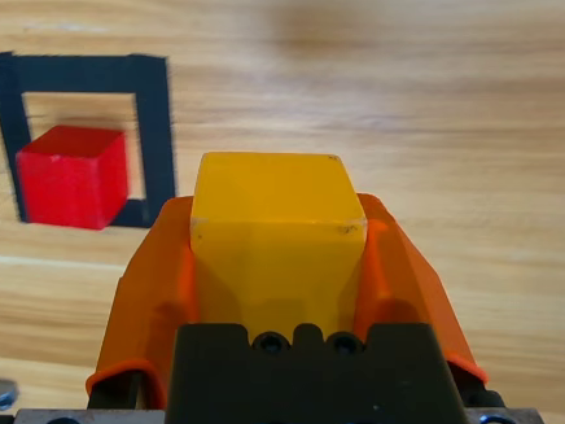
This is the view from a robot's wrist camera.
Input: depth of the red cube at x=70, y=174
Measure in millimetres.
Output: The depth is 237 mm.
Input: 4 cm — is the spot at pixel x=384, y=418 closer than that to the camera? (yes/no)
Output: no
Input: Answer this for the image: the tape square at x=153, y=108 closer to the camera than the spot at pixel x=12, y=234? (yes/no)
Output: yes
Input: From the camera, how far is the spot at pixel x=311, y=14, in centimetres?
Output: About 23.1 cm.
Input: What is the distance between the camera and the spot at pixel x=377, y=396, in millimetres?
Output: 72 mm from the camera.
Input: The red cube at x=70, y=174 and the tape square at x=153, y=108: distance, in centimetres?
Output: It comes to 5.5 cm.
